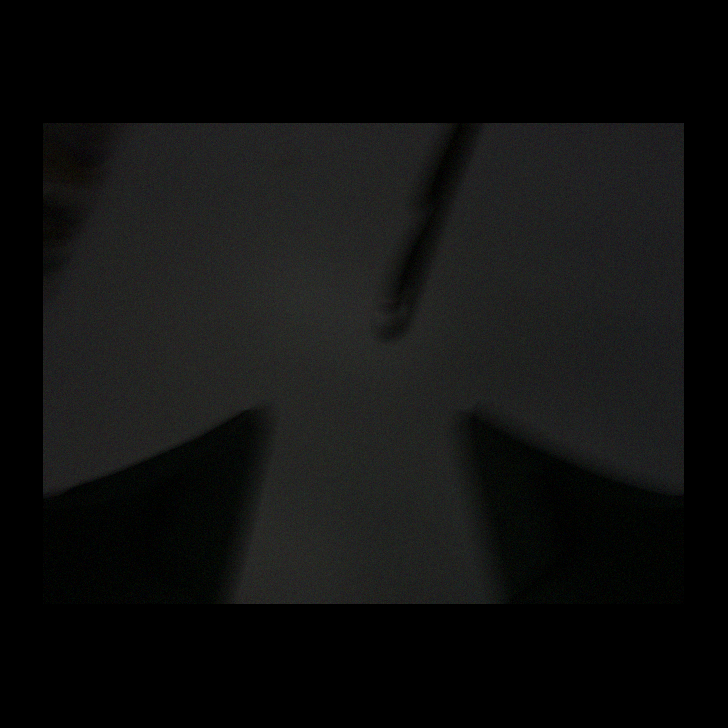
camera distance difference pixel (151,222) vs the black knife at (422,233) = 0.05m.
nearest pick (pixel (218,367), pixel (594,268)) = Pixel (594,268).
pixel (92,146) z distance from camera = 0.35m.
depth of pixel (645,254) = 0.25m.
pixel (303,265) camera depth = 0.29m.
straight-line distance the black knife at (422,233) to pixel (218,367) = 0.18m.
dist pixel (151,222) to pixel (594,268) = 0.34m.
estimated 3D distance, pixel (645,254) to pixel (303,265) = 0.23m.
